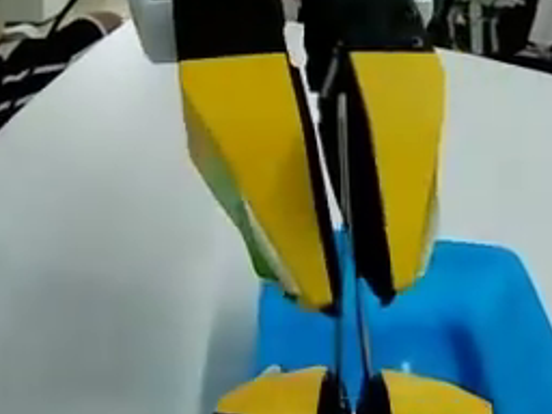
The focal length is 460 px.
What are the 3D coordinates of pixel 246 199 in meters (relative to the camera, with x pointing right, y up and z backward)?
(-0.005, 0.001, -0.076)

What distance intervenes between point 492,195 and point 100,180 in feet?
0.988

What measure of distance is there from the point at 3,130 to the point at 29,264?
0.167 meters

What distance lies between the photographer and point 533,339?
0.554ft

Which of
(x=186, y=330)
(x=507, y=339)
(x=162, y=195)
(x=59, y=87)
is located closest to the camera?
(x=507, y=339)

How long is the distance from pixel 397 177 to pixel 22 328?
0.658 ft

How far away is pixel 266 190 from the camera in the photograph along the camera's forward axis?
0.076 meters

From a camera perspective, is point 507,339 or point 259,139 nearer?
point 259,139

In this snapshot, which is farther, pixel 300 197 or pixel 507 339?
pixel 507 339

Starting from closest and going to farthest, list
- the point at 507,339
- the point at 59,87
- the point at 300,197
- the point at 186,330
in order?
1. the point at 300,197
2. the point at 507,339
3. the point at 186,330
4. the point at 59,87

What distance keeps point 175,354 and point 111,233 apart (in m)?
0.093

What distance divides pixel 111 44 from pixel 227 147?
51.5cm

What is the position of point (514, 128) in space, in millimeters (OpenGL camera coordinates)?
(268, 87, -459)

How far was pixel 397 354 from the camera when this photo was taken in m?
0.209

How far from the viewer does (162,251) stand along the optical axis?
0.837 ft

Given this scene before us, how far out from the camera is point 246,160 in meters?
0.077

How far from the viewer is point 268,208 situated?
76 mm

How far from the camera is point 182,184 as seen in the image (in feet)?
1.009

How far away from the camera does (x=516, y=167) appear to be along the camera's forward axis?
0.384 metres

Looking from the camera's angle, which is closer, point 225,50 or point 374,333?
point 225,50

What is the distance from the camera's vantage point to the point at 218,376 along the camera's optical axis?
0.641ft

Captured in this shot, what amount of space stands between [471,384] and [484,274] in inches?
2.19

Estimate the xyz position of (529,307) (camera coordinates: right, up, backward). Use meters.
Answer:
(0.111, -0.048, -0.178)
